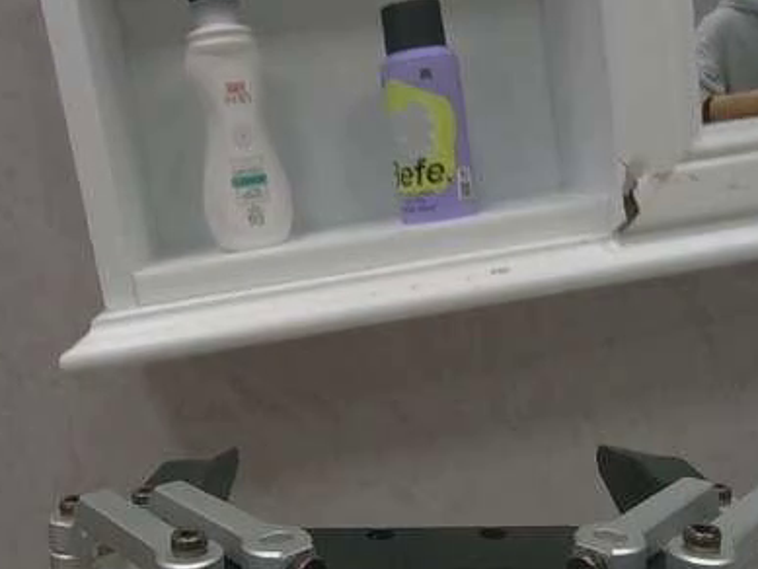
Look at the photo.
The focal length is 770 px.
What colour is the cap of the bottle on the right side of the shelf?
The cap of that bottle is black.
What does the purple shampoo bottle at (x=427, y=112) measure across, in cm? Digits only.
4
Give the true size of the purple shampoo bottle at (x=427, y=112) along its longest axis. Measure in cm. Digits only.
12
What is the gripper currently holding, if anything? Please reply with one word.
Nothing
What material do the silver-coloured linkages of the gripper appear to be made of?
They appear to be metal.
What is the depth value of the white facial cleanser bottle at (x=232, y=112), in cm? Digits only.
41
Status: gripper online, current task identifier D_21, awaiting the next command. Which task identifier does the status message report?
Task identifier D_21
